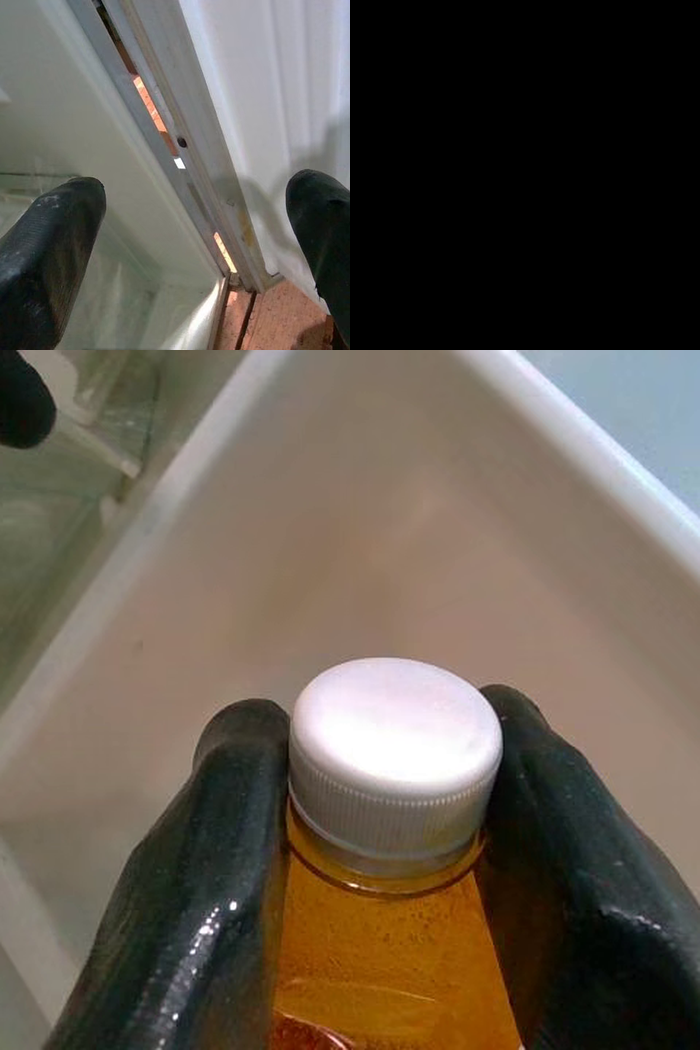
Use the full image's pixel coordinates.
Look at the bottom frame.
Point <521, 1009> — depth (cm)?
The camera is 6.8 cm from point <521, 1009>.
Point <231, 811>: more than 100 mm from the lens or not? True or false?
false
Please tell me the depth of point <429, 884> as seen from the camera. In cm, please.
It's about 7.4 cm away.
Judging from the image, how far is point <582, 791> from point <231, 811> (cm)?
It's about 3.9 cm.
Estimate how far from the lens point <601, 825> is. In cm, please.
6.3 cm, roughly.
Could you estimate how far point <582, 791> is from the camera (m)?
0.067 m.
